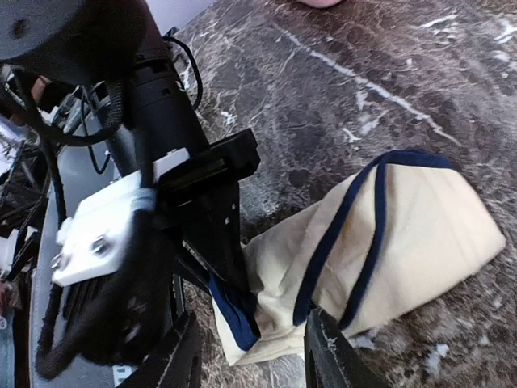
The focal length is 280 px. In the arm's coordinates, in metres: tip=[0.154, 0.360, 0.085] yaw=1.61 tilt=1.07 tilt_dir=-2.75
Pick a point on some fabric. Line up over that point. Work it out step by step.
Fabric: at (405, 229)
Where the gripper would land: (322, 333)
Gap right in the image ≈ 0.060 m
Gap up in the image ≈ 0.051 m
Image right, in the arm's axes = (cos(yaw), sin(yaw)) = (cos(1.61), sin(1.61)) = (-0.039, 0.999)
Image up, in the arm's axes = (-sin(yaw), cos(yaw)) = (-0.999, -0.039)
Move = gap right × image right + gap up × image up = 0.060 × (-0.039, 0.999) + 0.051 × (-0.999, -0.039) = (-0.053, 0.058) m
Target = tip + move = (0.154, 0.360) + (-0.053, 0.058) = (0.101, 0.418) m
Length of the move = √((-0.053)² + 0.058²) = 0.079 m
Lined up before moving (within 0.02 m)? 0.079 ≥ 0.02, so no
